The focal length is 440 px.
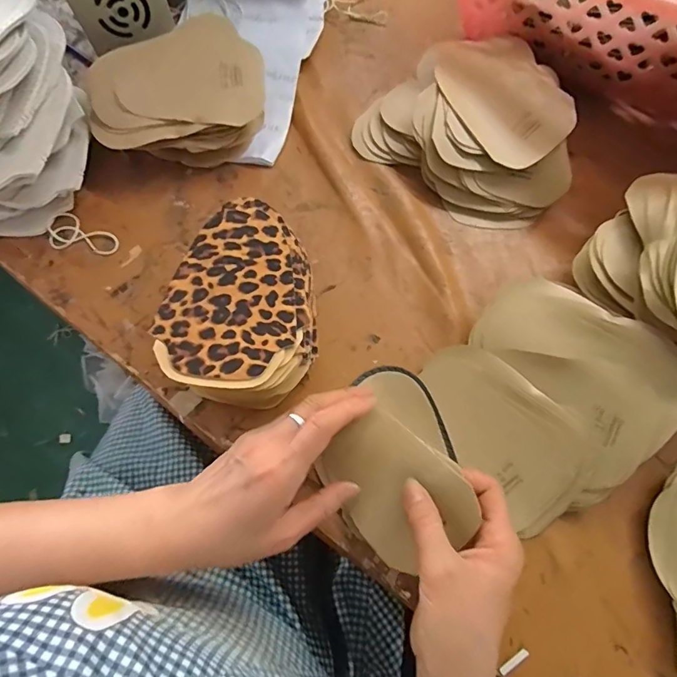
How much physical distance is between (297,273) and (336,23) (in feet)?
1.065

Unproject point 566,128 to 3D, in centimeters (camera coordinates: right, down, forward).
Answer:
(20.4, -18.8, 39.6)

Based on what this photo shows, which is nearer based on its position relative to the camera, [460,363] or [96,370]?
[460,363]

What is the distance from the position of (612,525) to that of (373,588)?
0.222 m

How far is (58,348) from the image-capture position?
108.6 centimetres

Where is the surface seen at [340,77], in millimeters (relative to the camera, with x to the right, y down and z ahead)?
(2, -274, 464)

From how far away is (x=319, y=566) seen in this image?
0.437 metres

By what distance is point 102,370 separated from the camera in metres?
1.029

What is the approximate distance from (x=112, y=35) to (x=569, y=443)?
560 mm

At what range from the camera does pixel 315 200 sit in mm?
428

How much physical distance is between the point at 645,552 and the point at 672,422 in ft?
0.340

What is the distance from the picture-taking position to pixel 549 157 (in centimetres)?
40.2

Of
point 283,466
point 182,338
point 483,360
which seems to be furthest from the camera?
point 483,360

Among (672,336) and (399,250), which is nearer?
(672,336)

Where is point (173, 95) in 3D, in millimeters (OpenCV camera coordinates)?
(-147, -217, 395)

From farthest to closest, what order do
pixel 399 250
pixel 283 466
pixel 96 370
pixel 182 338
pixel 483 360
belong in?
1. pixel 96 370
2. pixel 399 250
3. pixel 483 360
4. pixel 182 338
5. pixel 283 466

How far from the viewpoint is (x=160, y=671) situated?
0.210 m

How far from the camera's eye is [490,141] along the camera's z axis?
1.302 ft

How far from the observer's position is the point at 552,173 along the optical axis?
404mm

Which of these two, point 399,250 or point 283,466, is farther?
point 399,250

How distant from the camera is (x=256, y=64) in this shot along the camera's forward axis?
401 millimetres

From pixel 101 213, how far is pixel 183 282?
162 millimetres

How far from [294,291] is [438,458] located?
159 millimetres
